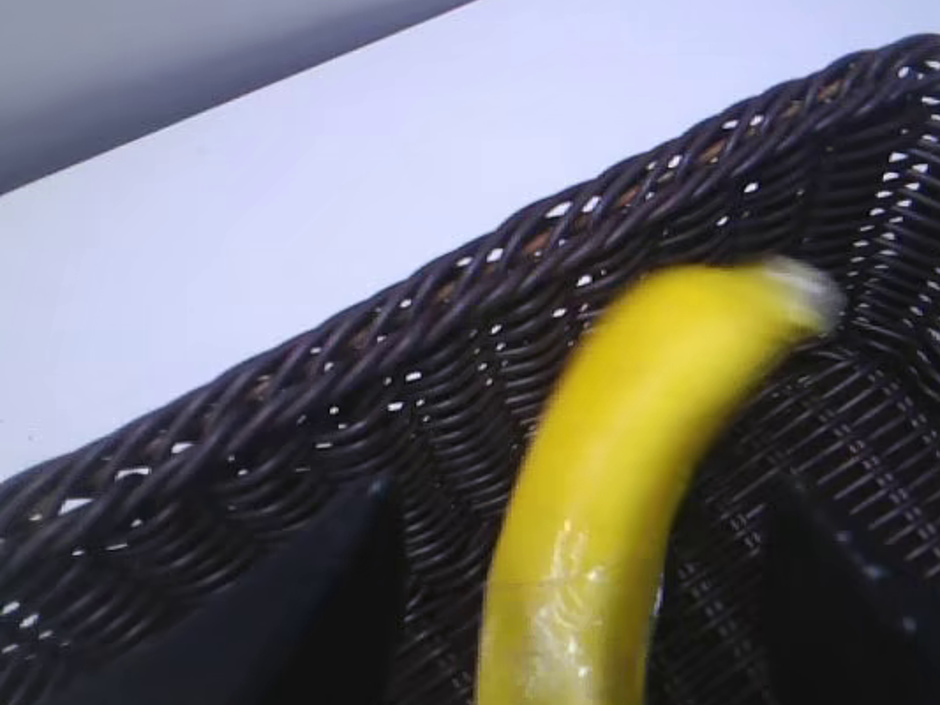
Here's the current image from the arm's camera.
| the basket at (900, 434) sideways correction | right by 0.100 m |
| forward distance from the fingertips along the approach axis to the basket | 0.140 m |
